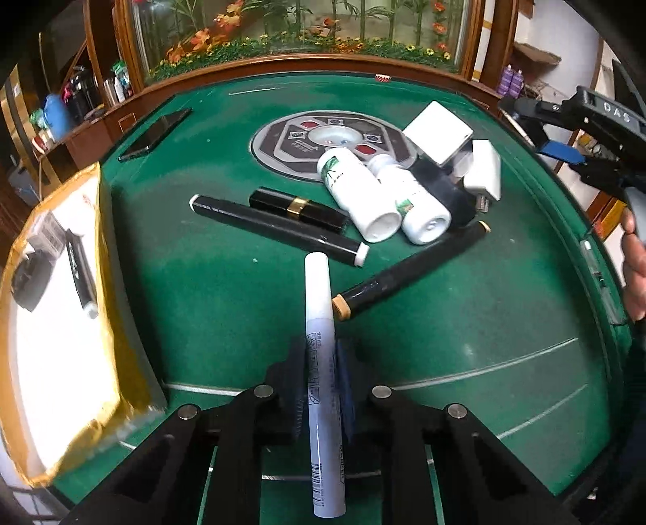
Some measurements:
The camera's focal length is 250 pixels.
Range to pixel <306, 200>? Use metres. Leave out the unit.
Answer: 0.166
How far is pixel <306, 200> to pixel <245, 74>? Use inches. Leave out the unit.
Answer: 47.7
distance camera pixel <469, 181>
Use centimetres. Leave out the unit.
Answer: 17.6
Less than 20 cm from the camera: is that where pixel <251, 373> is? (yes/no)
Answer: Yes
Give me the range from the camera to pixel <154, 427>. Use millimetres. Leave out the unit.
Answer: 98
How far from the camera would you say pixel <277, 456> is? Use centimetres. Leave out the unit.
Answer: 9.7
